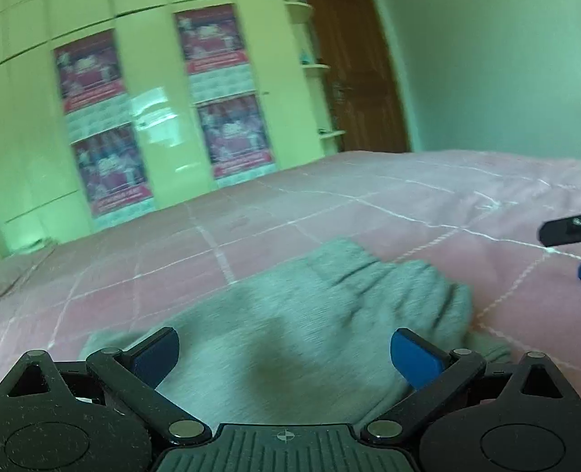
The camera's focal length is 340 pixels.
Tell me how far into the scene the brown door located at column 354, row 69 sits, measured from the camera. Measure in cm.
265 cm
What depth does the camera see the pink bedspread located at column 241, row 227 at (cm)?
77 cm
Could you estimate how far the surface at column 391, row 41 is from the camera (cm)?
275 cm
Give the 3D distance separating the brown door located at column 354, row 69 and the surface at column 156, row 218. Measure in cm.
226 cm
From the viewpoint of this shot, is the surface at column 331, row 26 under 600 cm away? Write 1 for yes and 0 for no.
1
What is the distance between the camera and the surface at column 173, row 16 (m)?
1.66 m
